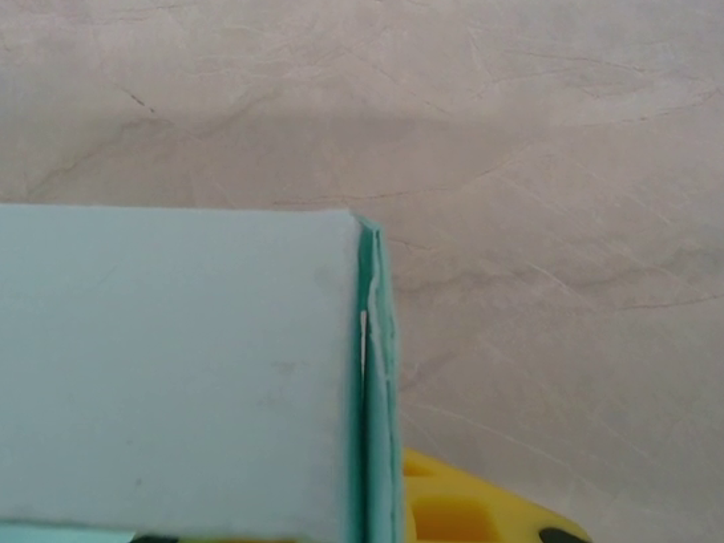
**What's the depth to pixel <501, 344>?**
Approx. 18.3 centimetres.

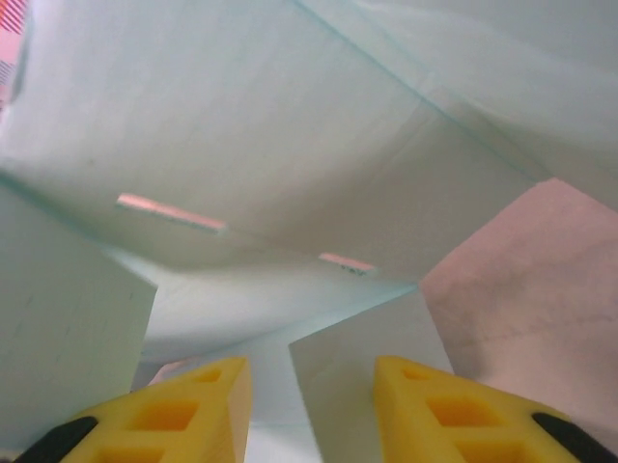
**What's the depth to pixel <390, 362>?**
Approx. 8.4 centimetres.

